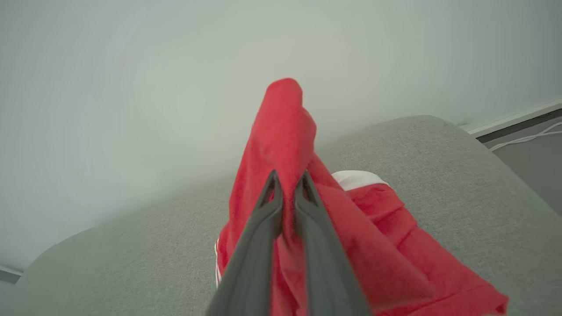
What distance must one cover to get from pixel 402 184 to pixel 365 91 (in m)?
0.236

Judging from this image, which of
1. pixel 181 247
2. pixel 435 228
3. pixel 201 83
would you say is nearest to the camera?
pixel 435 228

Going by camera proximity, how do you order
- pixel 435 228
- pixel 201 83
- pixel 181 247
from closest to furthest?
1. pixel 435 228
2. pixel 181 247
3. pixel 201 83

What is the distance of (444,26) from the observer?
0.348 metres

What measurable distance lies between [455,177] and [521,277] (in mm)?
108

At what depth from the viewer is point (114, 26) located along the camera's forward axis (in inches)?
13.27

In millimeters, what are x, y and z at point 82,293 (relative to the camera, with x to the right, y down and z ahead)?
(-306, 210, 316)

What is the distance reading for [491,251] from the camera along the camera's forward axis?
18.5 cm

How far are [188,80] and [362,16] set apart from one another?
1.037 ft

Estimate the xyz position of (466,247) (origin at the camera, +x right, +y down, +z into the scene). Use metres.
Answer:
(0.170, 0.083, 0.193)

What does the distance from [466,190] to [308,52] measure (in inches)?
11.92

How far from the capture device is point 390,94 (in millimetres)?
430

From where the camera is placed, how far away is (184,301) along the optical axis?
249mm

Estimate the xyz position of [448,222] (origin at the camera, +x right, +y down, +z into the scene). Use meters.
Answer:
(0.167, 0.065, 0.212)

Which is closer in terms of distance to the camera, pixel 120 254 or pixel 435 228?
pixel 435 228

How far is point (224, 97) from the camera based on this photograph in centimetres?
42.3

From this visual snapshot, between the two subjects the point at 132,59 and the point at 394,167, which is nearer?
the point at 394,167

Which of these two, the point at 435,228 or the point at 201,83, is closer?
the point at 435,228

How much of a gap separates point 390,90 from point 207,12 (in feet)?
1.163

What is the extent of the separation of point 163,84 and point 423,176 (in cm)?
44.5

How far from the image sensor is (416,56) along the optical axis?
381 millimetres

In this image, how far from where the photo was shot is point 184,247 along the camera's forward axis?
0.301m

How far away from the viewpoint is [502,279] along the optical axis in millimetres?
169
